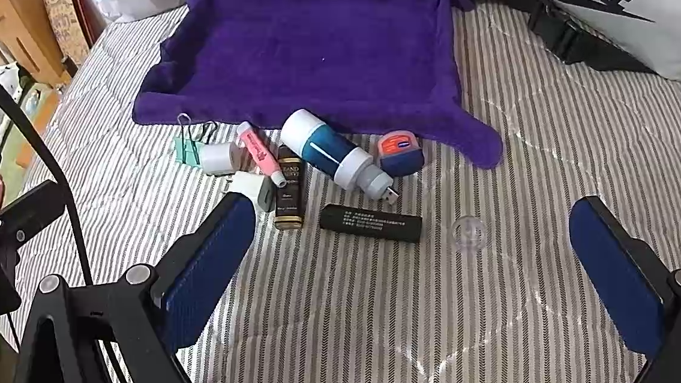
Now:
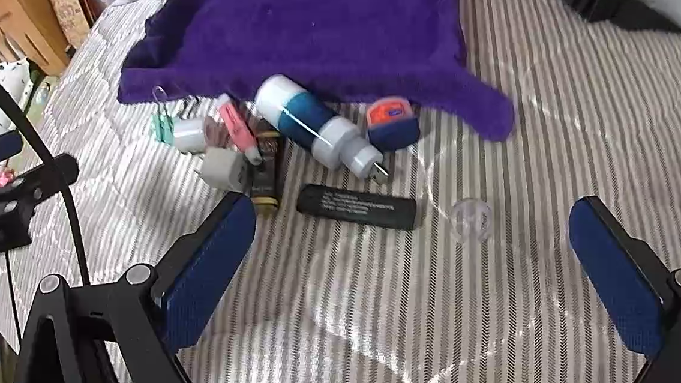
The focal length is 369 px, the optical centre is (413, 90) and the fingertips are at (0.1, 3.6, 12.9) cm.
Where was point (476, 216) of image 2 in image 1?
[472, 231]
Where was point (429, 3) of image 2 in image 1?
[427, 44]
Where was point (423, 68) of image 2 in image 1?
[424, 105]
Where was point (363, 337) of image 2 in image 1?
[382, 332]
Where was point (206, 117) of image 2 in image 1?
[229, 143]
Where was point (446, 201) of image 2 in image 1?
[447, 218]
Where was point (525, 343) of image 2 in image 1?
[515, 331]
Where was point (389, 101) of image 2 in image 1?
[398, 134]
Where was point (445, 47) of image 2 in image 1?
[442, 86]
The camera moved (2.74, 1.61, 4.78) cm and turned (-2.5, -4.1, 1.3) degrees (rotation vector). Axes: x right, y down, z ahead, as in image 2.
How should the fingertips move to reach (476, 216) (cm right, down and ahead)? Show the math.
Same point in image 1: (472, 231)
Lens distortion: small
Without the rotation = (472, 231) rotated by (2.5, 4.1, -1.3) degrees = (501, 213)
Shift in x = 501 − 476 = 25 px
Pixels from centre = 501 − 413 = 88 px
Depth = (focal length × move right − pixels from centre × move ahead) / shift = (369 × 2.74 − 88 × 4.78) / 25 = (1011.06 − 420.64) / 25 = 590.42 / 25 = 23.6 cm
Right of the camera ≈ 4.2 cm
Down from the camera ≈ 8.5 cm
Offset = (right, down, depth) − fingertips = (4.2, 8.5, 23.6) − (0.1, 3.6, 12.9) = (4.1, 4.9, 10.7) cm
Between the fingers? no
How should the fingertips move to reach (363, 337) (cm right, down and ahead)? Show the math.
Same point in image 1: (382, 332)
Lens distortion: too large to triangulate
Depth ≈ 18.2 cm
Right of the camera ≈ -3.0 cm
Down from the camera ≈ 14.6 cm
Offset = (right, down, depth) − fingertips = (-3.0, 14.6, 18.2) − (0.1, 3.6, 12.9) = (-3.1, 11.0, 5.3) cm
Between the fingers? no
